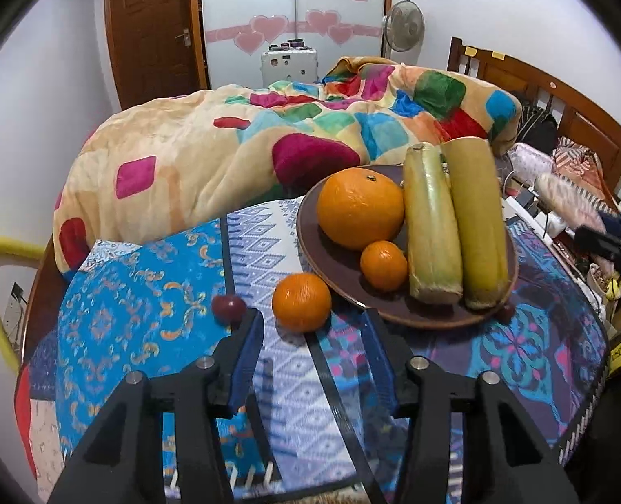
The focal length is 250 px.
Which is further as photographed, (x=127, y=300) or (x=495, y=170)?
(x=127, y=300)

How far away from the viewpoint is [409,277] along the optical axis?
0.147m

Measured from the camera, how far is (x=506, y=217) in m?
0.223

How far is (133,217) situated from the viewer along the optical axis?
0.355m

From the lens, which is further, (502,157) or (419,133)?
(502,157)

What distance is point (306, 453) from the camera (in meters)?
0.102

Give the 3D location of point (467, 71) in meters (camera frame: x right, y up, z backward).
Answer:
(0.956, 1.108, -1.003)

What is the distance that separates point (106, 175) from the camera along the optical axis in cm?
37.0

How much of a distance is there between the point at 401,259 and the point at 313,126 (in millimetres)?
417

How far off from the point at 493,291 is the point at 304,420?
13.4cm

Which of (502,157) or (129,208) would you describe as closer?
(129,208)

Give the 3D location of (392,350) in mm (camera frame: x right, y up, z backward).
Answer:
(29, -35, -80)

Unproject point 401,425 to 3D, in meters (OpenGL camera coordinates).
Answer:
(0.050, -0.097, -0.108)

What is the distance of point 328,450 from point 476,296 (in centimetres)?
12.6

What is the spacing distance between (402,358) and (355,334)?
77 mm

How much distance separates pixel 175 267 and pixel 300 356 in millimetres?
130

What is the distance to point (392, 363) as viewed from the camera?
2.89 inches

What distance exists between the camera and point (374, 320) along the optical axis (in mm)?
100

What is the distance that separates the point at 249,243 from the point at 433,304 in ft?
0.498

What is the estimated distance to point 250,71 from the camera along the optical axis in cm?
148.0

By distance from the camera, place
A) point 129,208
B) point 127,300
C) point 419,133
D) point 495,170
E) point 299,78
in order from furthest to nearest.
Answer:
point 299,78, point 419,133, point 129,208, point 127,300, point 495,170

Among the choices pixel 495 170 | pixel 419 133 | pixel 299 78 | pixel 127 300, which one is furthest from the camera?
pixel 299 78

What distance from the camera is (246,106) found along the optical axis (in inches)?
24.03
